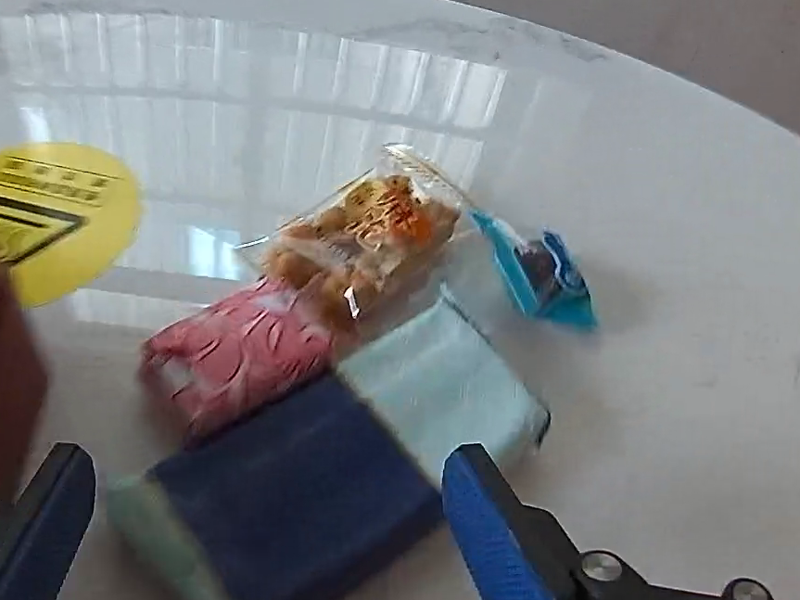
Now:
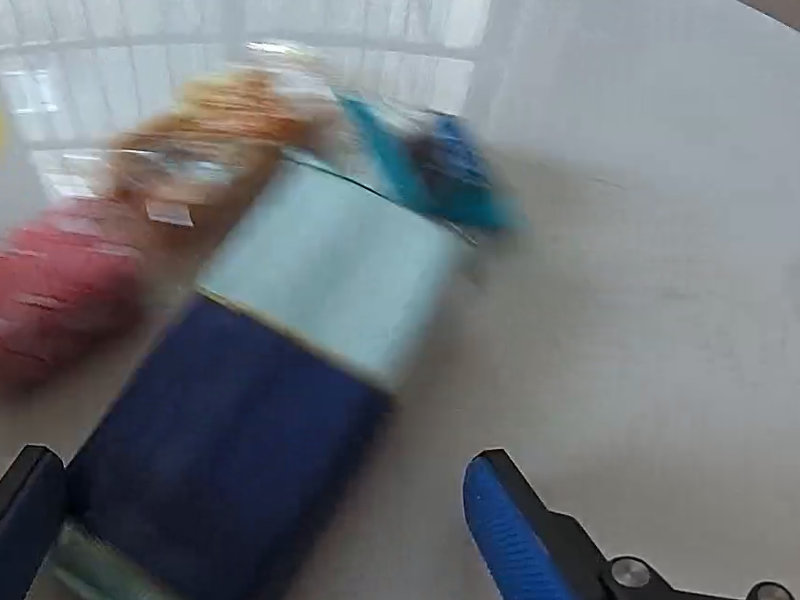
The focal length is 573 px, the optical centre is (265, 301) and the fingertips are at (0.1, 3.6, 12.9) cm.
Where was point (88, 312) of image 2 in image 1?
[290, 382]
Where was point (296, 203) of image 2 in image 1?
[428, 320]
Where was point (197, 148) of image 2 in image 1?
[361, 244]
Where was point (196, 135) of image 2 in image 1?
[359, 232]
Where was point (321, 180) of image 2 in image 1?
[451, 313]
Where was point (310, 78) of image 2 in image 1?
[431, 181]
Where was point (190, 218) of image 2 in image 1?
[357, 307]
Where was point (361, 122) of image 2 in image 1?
[491, 239]
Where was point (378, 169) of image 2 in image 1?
[500, 280]
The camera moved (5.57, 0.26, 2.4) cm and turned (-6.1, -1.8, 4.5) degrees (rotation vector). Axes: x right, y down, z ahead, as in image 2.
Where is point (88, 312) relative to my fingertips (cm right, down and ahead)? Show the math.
In image 1: (290, 382)
Lens distortion: small
Corrected for the turn = (290, 382) rotated by (6.1, 1.8, -4.5) degrees = (312, 318)
Disparity in x = 312 - 88 = 224 px
Pixels from centre = 312 - 265 = 47 px
Depth = (focal length * move right - pixels from centre * move ahead) / disparity = (573 * 5.57 - 47 * 2.4) / 224 = (3191.61 - 112.8) / 224 = 3078.81 / 224 = 13.7 cm
Right of the camera = (x - centre x) * depth / focal length = (88 - 265) * 13.7 / 573 = -4.2 cm
Down from the camera = (y - centre y) * depth / focal length = (312 - 301) * 13.7 / 573 = 0.3 cm
Offset = (right, down, depth) - fingertips = (-4.2, 0.3, 13.7) - (0.1, 3.6, 12.9) = (-4.3, -3.3, 0.8) cm
Is that point where the fingertips would close? no
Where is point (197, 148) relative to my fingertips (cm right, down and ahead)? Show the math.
In image 1: (361, 244)
Lens distortion: small
Corrected for the turn = (361, 244) rotated by (6.1, 1.8, -4.5) degrees = (374, 173)
Disparity in x = 374 - 197 = 177 px
Pixels from centre = 374 - 265 = 109 px
Depth = (focal length * move right - pixels from centre * move ahead) / disparity = (573 * 5.57 - 109 * 2.4) / 177 = (3191.61 - 261.6) / 177 = 2930.01 / 177 = 16.6 cm
Right of the camera ~ -2.0 cm
Down from the camera ~ -4.6 cm
Offset = (right, down, depth) - fingertips = (-2.0, -4.6, 16.6) - (0.1, 3.6, 12.9) = (-2.1, -8.2, 3.7) cm
Is that point where the fingertips would close? no
